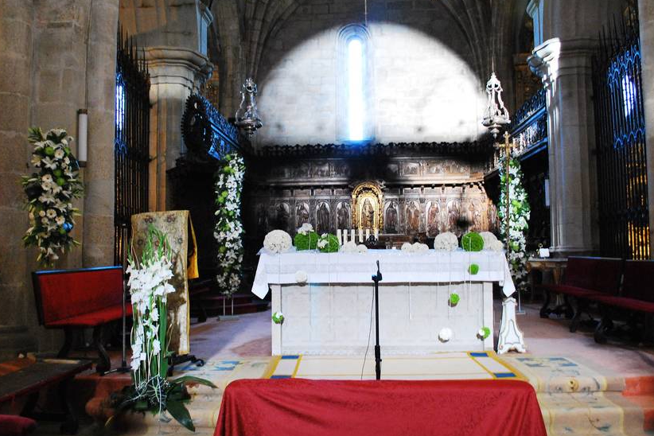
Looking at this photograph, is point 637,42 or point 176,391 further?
point 637,42

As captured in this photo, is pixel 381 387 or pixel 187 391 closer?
pixel 381 387

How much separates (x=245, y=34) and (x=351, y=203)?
6408 millimetres

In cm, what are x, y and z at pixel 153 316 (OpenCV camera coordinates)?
(-126, 71, 388)

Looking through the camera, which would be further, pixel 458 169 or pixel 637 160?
pixel 458 169

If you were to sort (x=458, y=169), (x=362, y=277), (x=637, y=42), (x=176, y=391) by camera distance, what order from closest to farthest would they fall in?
(x=176, y=391) < (x=362, y=277) < (x=637, y=42) < (x=458, y=169)

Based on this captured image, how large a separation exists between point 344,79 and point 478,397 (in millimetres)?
16065

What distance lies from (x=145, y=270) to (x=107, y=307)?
241 centimetres

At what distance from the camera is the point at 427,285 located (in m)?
5.75

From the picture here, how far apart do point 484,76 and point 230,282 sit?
35.7 feet

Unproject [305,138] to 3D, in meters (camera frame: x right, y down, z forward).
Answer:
(-0.69, -2.52, 16.93)

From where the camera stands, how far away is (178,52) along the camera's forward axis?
9.79 metres

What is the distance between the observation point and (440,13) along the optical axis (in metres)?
17.0

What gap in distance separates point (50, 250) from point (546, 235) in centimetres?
942

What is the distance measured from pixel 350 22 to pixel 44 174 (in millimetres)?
13692

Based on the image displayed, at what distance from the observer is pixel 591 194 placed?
9152 millimetres

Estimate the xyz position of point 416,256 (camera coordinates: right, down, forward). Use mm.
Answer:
(939, 404, 5585)

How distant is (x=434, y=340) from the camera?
5728 mm

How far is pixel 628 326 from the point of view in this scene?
646cm

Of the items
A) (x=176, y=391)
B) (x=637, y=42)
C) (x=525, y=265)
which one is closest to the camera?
(x=176, y=391)

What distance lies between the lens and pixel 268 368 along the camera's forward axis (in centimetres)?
511

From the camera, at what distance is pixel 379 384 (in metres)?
2.01

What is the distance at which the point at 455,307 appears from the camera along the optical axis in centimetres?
576
